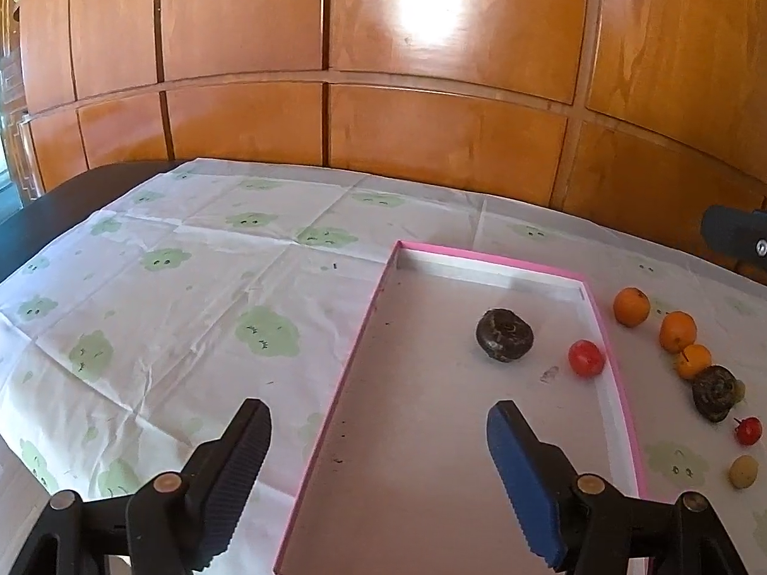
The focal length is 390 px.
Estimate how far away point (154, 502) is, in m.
0.062
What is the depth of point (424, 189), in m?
0.558
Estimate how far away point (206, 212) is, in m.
0.486
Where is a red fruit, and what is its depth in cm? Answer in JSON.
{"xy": [586, 358], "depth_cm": 26.4}
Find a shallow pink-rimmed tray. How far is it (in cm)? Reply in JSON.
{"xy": [403, 517], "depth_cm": 19.0}
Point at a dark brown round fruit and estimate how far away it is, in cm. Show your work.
Location: (505, 335)
Endpoints: (483, 315), (523, 355)
Size in the image = sqrt((523 - 483)^2 + (355 - 315)^2) = 57 px
Actual size: about 4.3 cm
Depth = focal length * actual size / size in the image = 390 * 4.3 / 57 = 29.4 cm
